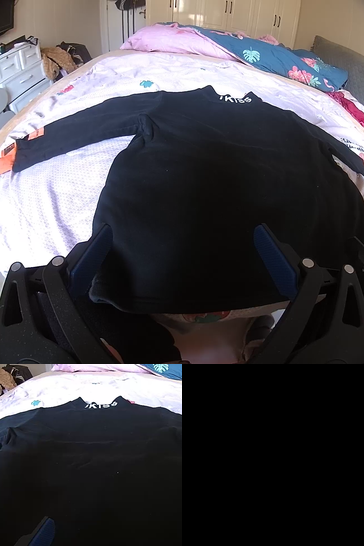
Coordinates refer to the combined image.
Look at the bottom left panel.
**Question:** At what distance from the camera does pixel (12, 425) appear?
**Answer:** ~41.7 cm.

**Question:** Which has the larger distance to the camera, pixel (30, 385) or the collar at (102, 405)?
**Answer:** Pixel (30, 385).

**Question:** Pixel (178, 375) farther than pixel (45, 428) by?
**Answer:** ~49.9 cm.

